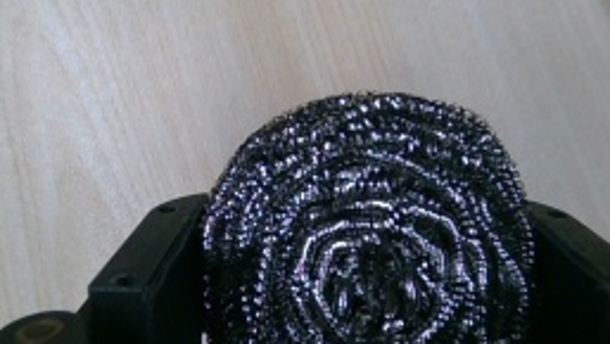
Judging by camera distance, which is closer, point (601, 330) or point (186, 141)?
point (601, 330)

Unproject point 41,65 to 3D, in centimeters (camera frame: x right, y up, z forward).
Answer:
(-7.2, 2.9, 14.2)

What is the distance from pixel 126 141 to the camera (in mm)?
139

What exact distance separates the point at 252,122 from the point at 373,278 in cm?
8.2

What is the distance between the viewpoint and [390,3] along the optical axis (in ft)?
0.463

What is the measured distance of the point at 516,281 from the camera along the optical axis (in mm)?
67

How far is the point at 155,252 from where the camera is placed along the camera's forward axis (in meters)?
0.071

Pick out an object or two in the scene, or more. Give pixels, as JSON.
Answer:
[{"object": "round steel-wire scouring ball", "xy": [369, 274]}]

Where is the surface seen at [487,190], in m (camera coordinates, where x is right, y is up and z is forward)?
(0.024, -0.003, 0.067)

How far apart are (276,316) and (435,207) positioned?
2.5 cm

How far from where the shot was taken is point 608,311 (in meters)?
0.061

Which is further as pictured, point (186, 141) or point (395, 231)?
point (186, 141)

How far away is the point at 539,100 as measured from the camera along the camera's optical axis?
0.138m

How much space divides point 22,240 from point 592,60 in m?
0.160

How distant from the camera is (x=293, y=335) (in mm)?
66

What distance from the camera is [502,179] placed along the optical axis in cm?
6.8

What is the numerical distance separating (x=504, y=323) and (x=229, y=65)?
10.0 centimetres
